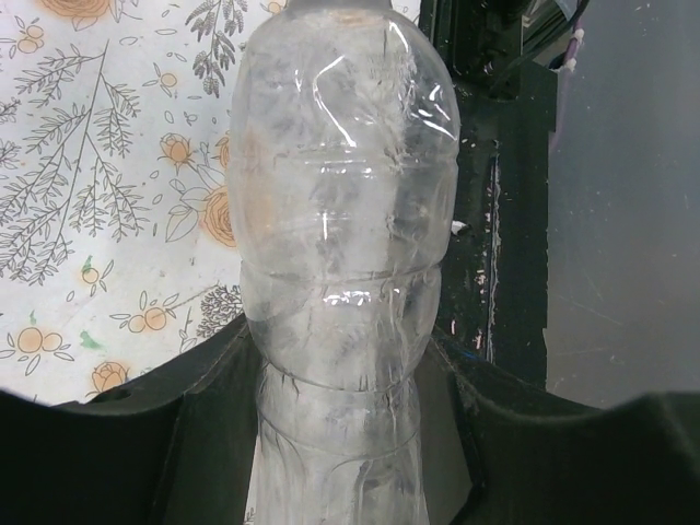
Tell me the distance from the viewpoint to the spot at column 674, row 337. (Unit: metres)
The spot at column 674, row 337 sits about 0.391 m away.
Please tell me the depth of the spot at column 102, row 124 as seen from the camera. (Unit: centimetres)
Approximately 25.2 cm.
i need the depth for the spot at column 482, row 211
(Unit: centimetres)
34.3 cm, roughly.
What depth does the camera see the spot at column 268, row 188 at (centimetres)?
Around 9.5 cm.
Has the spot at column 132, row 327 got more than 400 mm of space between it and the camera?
no
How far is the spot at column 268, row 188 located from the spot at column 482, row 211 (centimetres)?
It comes to 28.1 cm.
